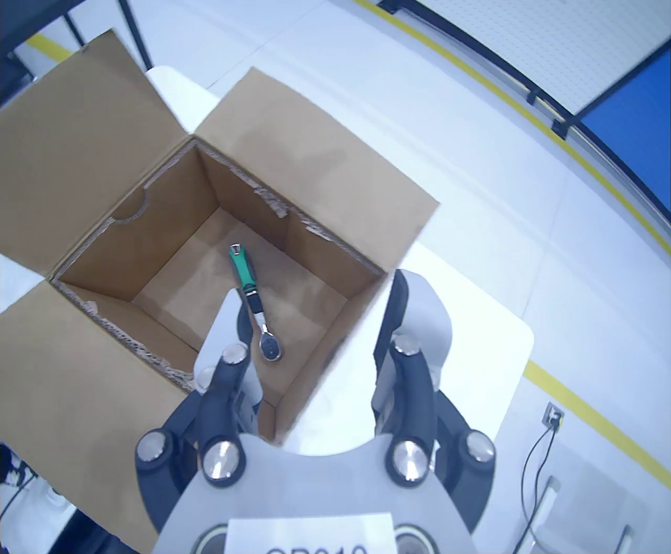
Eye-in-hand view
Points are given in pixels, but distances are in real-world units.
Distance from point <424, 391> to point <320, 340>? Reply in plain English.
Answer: About 365 millimeters apart.
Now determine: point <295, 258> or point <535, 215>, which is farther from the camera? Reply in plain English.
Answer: Looks like point <535, 215>.
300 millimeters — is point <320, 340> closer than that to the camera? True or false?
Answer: False.
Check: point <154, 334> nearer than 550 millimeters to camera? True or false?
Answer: True.
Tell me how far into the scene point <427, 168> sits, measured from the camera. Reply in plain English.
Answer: Around 1406 millimeters.
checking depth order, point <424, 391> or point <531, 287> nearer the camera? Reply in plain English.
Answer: Closer: point <424, 391>
